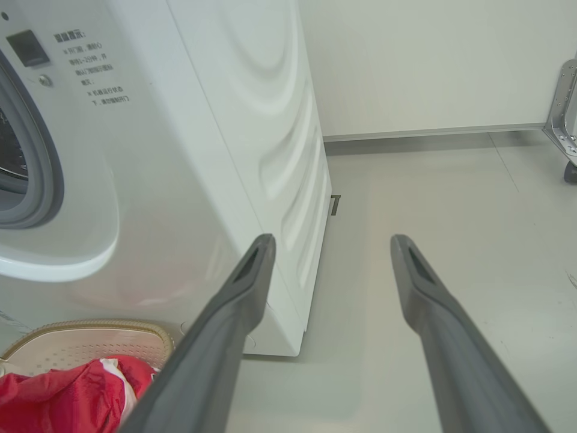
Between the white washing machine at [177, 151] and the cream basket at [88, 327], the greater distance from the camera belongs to the cream basket.
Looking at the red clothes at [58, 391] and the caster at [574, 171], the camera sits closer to the red clothes.
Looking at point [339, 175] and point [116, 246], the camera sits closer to point [116, 246].
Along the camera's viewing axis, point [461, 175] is 72.9 cm out.
